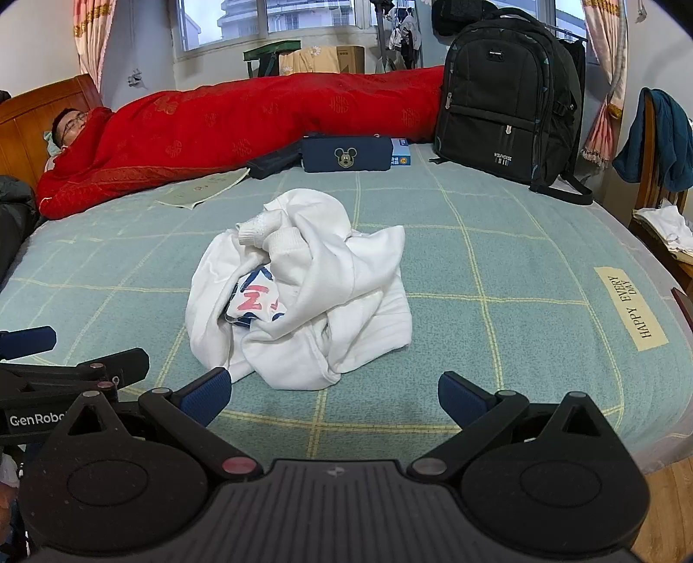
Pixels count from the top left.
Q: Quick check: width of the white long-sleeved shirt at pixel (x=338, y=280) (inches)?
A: Somewhere near 8.3 in.
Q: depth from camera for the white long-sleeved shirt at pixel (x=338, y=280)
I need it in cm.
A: Close to 24.8 cm.
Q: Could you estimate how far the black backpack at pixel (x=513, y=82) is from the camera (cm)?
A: Somewhere near 52.4 cm.
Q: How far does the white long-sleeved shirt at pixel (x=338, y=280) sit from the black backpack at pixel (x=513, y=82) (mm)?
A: That's roughly 676 mm.
